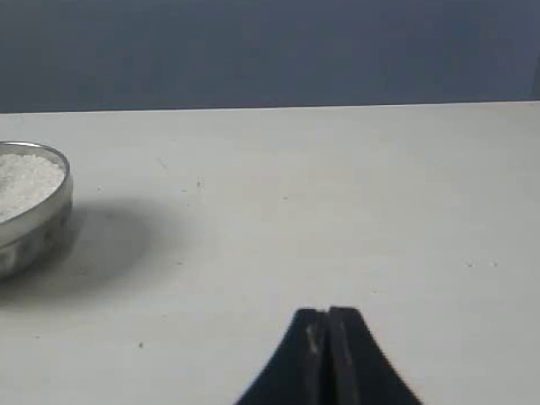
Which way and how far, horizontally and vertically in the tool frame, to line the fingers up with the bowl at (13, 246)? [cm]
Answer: left 20.5 centimetres; down 8.9 centimetres
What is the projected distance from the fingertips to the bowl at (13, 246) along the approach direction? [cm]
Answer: ~23.8 centimetres
